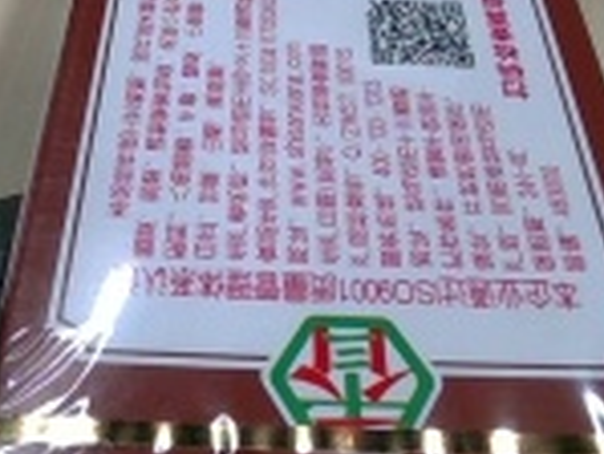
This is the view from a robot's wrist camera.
- Checking: how far is the box seen at (330,119) from my camera right now? No need to be exact.
- About 9 cm
- Checking: how far is point (46,411) from my camera right now? No need to be exact.
- About 7 cm
- Checking: how far is point (147,439) from my camera right now? No need to be exact.
- About 7 cm
- Checking: how far is point (476,322) from my camera right now? No need to be exact.
- About 8 cm
- Checking: how far is point (585,273) from my camera right now? No need to be exact.
- About 8 cm
- Checking: how far is point (439,334) from my camera right now? No need to be exact.
- About 7 cm
